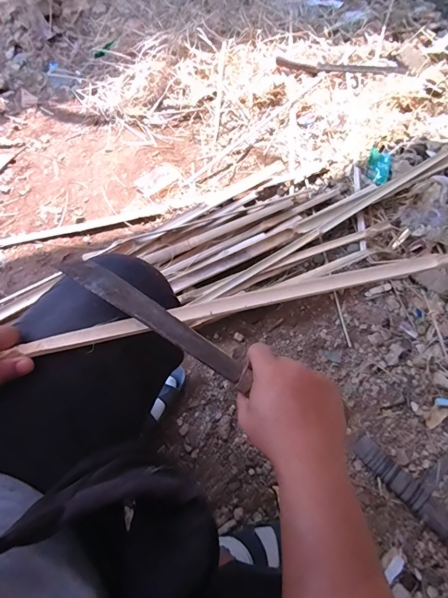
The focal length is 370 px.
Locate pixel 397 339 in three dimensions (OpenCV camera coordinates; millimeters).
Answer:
(401, 95, 852)

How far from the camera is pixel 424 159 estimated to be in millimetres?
985

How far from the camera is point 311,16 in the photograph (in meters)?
1.250

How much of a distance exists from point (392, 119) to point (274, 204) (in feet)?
1.460

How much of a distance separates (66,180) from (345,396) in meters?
0.907

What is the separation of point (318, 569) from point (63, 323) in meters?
0.321

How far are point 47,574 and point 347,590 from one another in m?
0.211

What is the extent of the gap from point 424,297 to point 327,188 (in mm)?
379

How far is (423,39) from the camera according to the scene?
1202 mm

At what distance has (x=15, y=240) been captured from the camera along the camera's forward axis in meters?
0.928

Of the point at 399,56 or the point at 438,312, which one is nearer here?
the point at 438,312

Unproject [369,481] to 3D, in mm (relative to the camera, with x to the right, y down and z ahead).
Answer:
(290, 362, 733)

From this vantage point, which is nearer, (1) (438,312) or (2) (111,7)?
(1) (438,312)

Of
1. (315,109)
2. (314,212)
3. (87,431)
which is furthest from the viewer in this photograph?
(315,109)

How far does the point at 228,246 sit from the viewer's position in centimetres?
90.9

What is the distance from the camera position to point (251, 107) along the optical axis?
111.0 cm

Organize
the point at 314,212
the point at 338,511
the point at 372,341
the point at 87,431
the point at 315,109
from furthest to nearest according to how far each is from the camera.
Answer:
the point at 315,109 → the point at 314,212 → the point at 372,341 → the point at 87,431 → the point at 338,511

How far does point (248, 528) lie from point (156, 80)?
1.201 meters

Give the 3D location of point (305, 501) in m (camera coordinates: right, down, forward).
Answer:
(0.063, 0.159, 0.289)

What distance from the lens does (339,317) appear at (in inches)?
34.52

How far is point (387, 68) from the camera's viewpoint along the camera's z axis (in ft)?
3.684

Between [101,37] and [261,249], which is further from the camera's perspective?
[101,37]

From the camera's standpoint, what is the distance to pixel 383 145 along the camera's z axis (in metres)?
1.010
